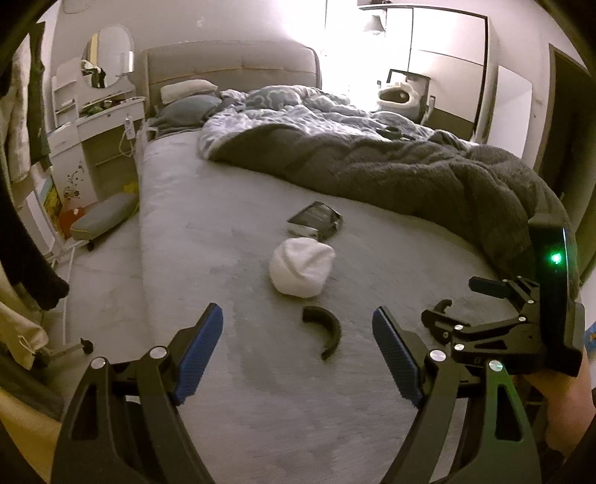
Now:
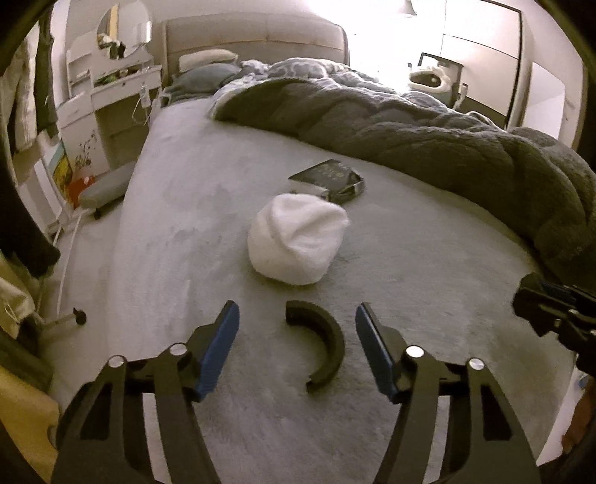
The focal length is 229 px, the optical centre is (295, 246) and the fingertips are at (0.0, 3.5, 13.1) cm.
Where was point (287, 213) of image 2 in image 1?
[297, 253]
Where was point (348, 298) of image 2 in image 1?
[340, 303]
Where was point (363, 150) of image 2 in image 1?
[339, 190]
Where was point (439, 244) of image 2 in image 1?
[405, 260]
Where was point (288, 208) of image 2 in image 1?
[297, 249]
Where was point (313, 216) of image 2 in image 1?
[313, 254]
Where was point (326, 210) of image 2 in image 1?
[320, 249]
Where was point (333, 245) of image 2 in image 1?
[326, 270]
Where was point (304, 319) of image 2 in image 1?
[314, 318]
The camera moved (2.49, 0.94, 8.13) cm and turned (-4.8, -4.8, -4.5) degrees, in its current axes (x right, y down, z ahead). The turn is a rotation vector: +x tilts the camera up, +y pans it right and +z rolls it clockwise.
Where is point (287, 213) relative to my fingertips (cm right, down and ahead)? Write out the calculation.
Match in image 1: (297, 253)
Lens distortion: small
Without the rotation = (297, 253) rotated by (4.8, 4.8, 4.5) degrees = (316, 235)
Parallax in x = 316 - 287 = 29 px
Pixels from centre = 316 - 295 = 21 px
Depth = (focal length · move right - pixels from centre · move ahead) / parallax = (229 · 2.49 - 21 · 8.13) / 29 = (570.21 - 170.73) / 29 = 399.48 / 29 = 13.8 cm
Right of the camera = (x - centre x) · depth / focal length = (287 - 295) · 13.8 / 229 = -0.5 cm
Down from the camera = (y - centre y) · depth / focal length = (213 - 246) · 13.8 / 229 = -2.0 cm
Offset = (right, down, depth) - fingertips = (-0.5, -2.0, 13.8) - (0.0, 3.5, 13.1) = (-0.5, -5.5, 0.7) cm
Is that point where the fingertips would close? no
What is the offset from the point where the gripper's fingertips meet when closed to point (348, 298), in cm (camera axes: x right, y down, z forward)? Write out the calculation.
Match in image 1: (340, 303)
Lens distortion: too large to triangulate
Depth by eye ≈ 14.4 cm
Right of the camera = (x - centre x) · depth / focal length = (348 - 295) · 14.4 / 229 = 3.3 cm
Down from the camera = (y - centre y) · depth / focal length = (298 - 246) · 14.4 / 229 = 3.3 cm
Offset = (right, down, depth) - fingertips = (3.3, 3.3, 14.4) - (0.0, 3.5, 13.1) = (3.3, -0.2, 1.3) cm
Is that point where the fingertips would close? maybe
